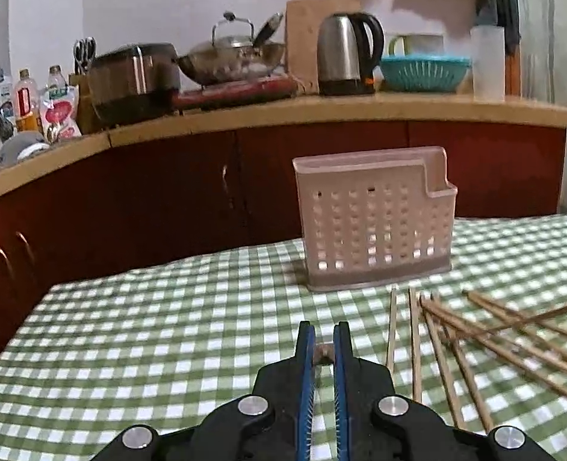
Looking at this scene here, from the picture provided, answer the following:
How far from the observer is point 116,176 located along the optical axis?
2.957 feet

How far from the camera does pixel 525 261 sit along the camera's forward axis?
420 mm

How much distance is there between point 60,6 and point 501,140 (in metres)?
1.688

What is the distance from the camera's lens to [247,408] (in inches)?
2.85

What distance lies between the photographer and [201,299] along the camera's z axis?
1.446 feet

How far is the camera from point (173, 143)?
829 millimetres

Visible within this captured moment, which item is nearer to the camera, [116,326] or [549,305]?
[549,305]

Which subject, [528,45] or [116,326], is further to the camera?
[528,45]

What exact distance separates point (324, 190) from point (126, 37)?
139.3cm

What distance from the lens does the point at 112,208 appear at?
0.896 meters

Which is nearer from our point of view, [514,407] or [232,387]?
[514,407]

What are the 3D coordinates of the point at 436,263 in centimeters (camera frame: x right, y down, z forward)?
(18.7, 4.0, 42.6)

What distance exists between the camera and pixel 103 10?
127.3cm

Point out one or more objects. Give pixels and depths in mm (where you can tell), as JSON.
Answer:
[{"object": "stick", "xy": [323, 354]}, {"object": "green-checked counter", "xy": [144, 348], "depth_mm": 358}, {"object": "darker chopstick", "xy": [566, 310]}]

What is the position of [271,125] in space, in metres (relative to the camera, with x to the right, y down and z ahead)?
(-0.028, -0.219, 0.754)

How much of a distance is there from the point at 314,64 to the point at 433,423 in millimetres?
1246

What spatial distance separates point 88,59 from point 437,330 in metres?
1.275

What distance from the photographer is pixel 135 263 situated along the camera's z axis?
3.244 ft
